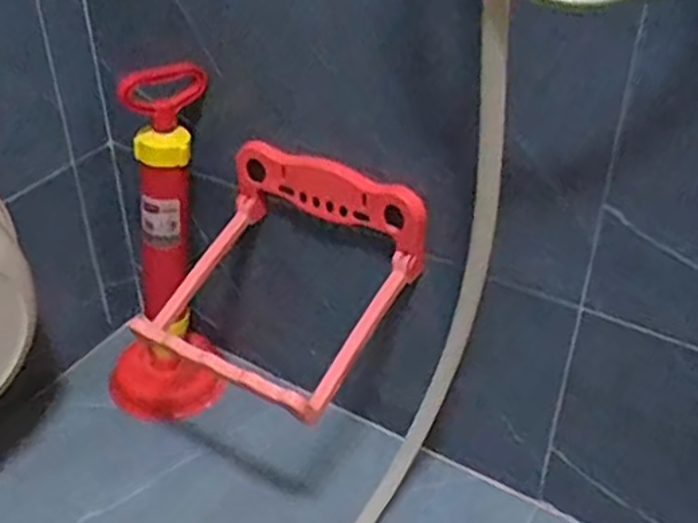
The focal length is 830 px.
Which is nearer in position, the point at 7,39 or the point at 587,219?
the point at 587,219

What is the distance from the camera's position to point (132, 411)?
1013 millimetres

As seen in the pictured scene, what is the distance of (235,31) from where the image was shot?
835 millimetres

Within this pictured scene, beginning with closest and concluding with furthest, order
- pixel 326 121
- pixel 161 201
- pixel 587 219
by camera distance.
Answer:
pixel 587 219, pixel 326 121, pixel 161 201

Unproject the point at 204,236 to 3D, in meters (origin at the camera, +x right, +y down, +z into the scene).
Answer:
(-0.179, -0.031, 1.023)

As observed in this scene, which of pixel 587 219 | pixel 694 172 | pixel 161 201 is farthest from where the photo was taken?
pixel 161 201

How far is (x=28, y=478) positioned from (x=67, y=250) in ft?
0.913

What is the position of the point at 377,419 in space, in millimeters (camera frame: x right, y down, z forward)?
(35, 193, 1018)

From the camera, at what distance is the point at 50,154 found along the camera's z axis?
973 millimetres

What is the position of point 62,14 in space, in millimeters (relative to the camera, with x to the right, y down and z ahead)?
(-323, -279, 922)

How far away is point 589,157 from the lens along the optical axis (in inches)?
26.79

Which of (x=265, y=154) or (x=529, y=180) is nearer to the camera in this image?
(x=529, y=180)

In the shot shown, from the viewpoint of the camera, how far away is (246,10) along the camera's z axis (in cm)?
80.9

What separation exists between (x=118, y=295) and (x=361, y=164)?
17.93 inches

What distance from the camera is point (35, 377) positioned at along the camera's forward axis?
102.5cm

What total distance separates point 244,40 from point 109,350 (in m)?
0.465

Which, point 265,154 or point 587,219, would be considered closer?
point 587,219

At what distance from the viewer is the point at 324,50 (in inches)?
30.20

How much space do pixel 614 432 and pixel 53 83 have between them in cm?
71.6

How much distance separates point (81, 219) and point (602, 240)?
2.094 feet

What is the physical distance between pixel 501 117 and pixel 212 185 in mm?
435

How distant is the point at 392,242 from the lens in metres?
0.840

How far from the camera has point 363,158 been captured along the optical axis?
825mm
